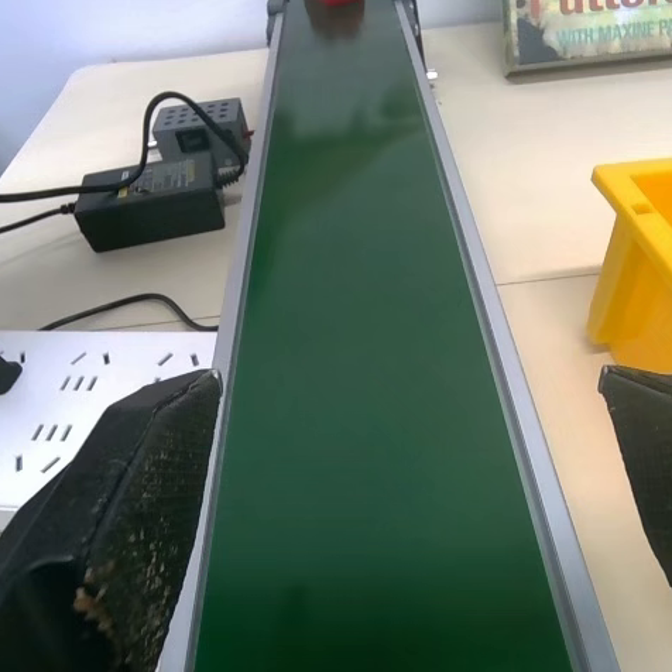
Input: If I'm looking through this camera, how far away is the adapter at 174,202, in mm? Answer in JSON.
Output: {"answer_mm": 342}
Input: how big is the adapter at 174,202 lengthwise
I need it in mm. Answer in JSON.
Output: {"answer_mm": 87}
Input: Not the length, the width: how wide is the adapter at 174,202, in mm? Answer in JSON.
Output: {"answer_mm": 42}
